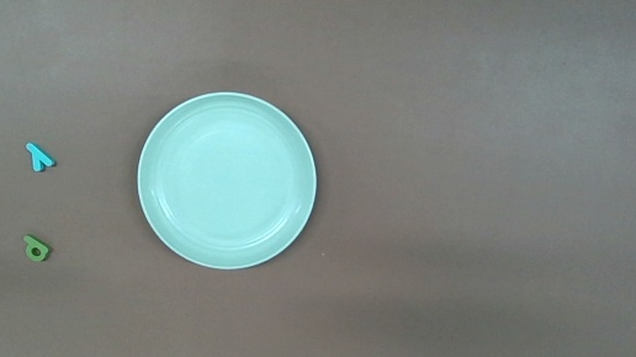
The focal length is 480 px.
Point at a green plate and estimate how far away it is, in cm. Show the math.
Position in the image: (226, 181)
Endpoints: (137, 180), (317, 180)
Span in pixels = 317 - 137 = 180 px
Real span ≈ 20.1 cm
Distance from the camera = focal length × real span / span in pixels = 480 × 20.1 / 180 = 53.6 cm
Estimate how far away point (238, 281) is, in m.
0.582
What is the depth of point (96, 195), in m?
0.562
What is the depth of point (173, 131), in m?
0.530
